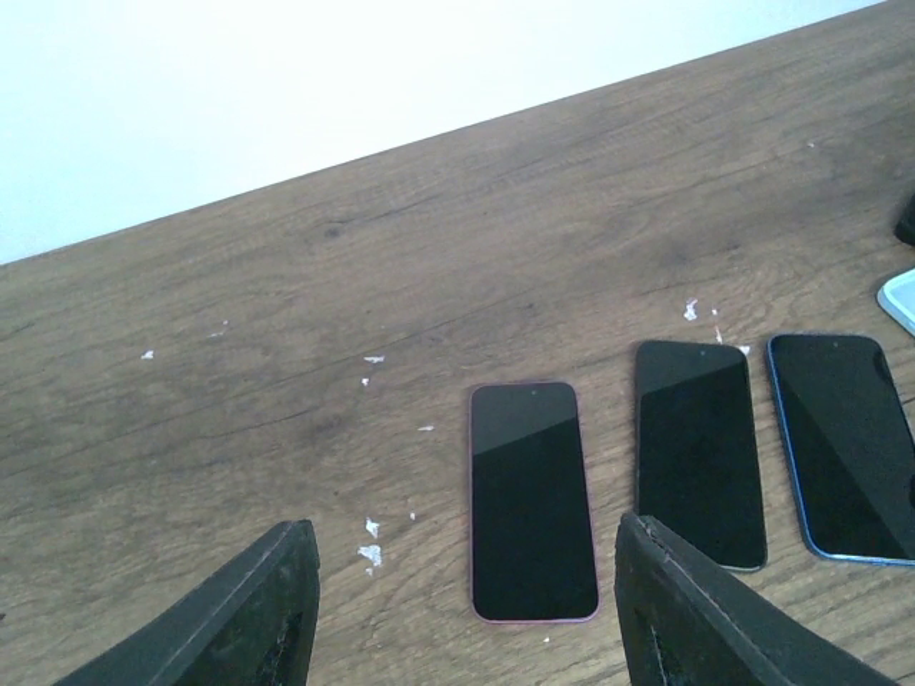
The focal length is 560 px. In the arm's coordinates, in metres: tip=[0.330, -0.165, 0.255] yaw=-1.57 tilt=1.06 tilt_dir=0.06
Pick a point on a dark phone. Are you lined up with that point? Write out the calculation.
Dark phone: pixel (847, 435)
Spot straight below the gripper: (513, 683)
Offset right in the picture ≈ 0.210 m
Offset up in the picture ≈ 0.127 m
Picture right, in the arm's axes = (cos(yaw), sin(yaw)) = (cos(-1.57), sin(-1.57)) = (0.001, -1.000)
Picture up, in the arm's axes = (-sin(yaw), cos(yaw)) = (1.000, 0.001)
Move = offset right × picture right + offset up × picture up = 0.210 × (0.001, -1.000) + 0.127 × (1.000, 0.001) = (0.127, -0.210) m
New position = tip + move = (0.330, -0.165) + (0.127, -0.210) = (0.457, -0.375) m
Length of the move = √(0.127² + (-0.210)²) = 0.245 m
Lined up (within 0.02 m)? 0.245 ≥ 0.02, so no
